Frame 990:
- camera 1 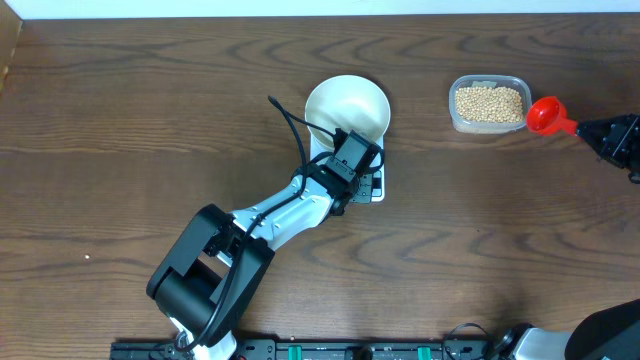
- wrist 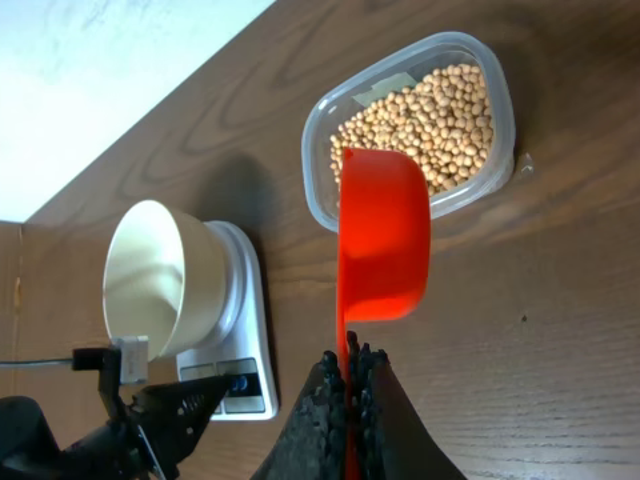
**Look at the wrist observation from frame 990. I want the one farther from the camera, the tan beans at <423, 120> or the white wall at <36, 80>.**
white wall

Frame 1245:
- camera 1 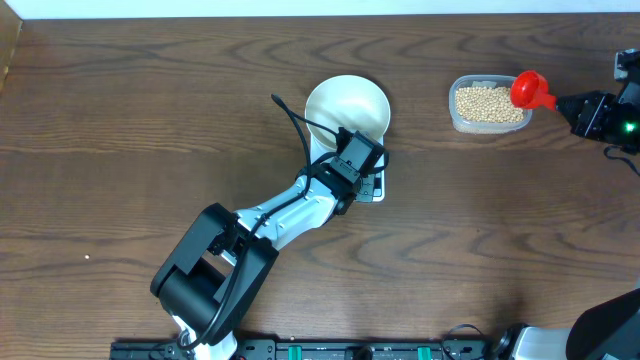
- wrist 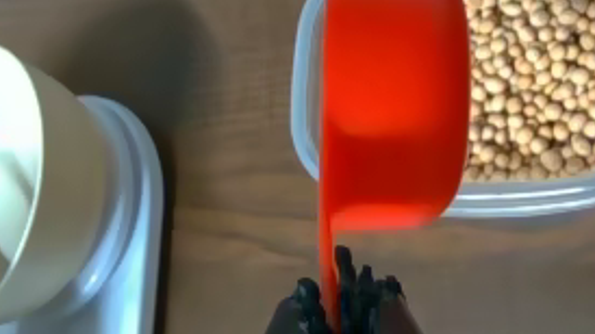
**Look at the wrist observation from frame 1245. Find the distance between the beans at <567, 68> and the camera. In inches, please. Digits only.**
10.7

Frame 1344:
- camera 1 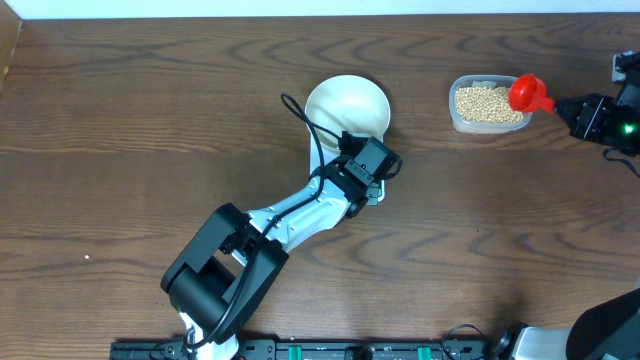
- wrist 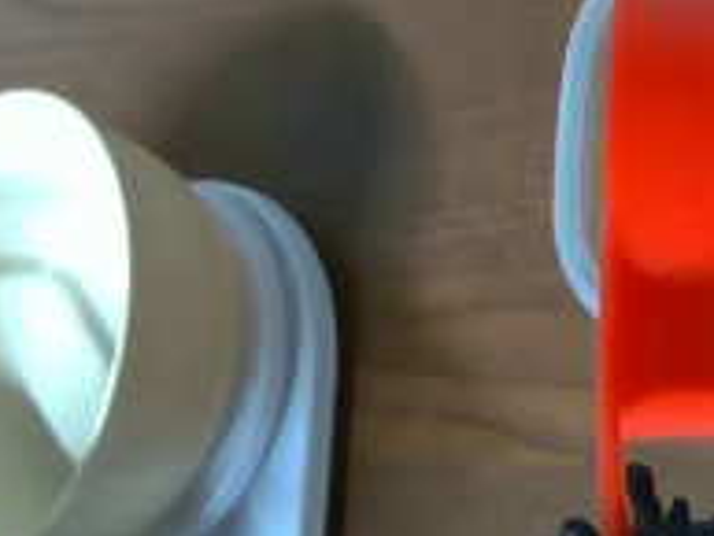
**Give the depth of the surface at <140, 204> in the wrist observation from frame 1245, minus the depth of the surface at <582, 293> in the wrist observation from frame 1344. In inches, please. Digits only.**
5.1

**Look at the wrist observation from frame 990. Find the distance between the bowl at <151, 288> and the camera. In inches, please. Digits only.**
20.4

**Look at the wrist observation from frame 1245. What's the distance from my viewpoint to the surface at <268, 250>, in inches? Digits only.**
15.8

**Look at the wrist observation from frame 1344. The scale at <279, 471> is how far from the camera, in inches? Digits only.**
17.0

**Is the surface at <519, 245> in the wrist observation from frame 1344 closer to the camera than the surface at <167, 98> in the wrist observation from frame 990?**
yes

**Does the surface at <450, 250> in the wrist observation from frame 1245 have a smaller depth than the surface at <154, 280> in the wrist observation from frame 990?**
yes

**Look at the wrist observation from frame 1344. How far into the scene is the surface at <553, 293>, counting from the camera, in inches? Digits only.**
15.5

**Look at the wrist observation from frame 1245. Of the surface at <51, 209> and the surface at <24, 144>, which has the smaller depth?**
surface at <51, 209>

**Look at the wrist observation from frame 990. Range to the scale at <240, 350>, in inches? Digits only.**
18.0

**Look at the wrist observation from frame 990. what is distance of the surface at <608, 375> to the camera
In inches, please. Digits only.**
10.1

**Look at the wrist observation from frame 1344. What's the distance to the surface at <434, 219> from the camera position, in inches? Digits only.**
17.2

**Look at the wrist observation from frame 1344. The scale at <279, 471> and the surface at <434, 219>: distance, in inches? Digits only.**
4.0

